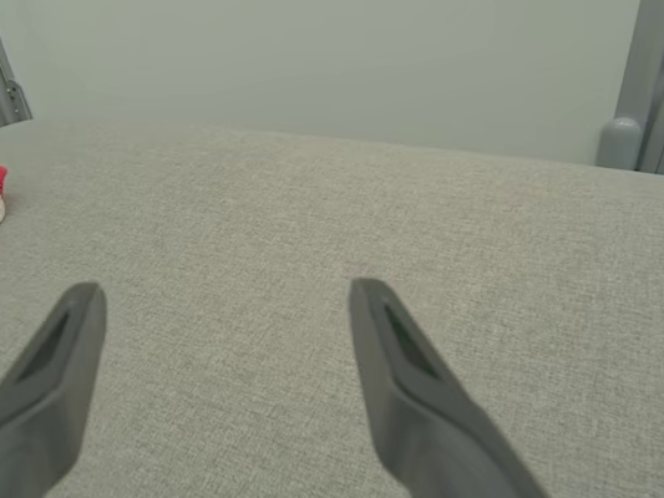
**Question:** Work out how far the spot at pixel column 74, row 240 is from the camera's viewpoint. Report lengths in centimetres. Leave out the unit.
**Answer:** 38.9

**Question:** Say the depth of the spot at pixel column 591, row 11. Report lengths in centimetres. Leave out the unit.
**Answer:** 72.6

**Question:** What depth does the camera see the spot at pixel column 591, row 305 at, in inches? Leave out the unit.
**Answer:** 12.8

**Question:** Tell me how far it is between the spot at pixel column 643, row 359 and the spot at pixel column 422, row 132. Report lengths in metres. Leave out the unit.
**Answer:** 0.613

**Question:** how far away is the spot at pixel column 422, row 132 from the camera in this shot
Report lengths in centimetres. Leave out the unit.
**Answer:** 87.3

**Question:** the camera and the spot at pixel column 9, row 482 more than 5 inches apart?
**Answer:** No.

